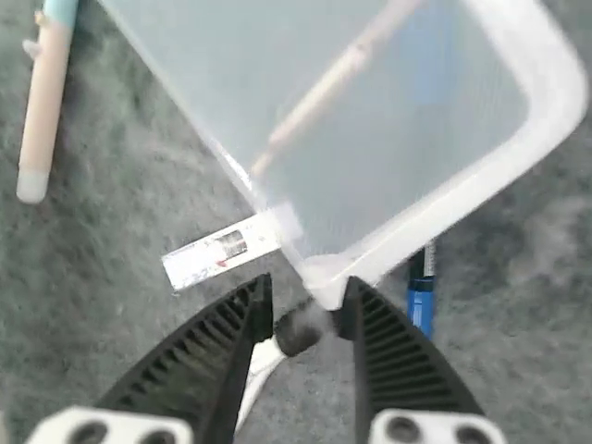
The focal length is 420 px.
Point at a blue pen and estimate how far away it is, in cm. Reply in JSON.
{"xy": [421, 300], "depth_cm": 17.6}
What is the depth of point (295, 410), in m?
0.190
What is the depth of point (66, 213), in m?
0.201
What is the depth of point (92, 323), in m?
0.200
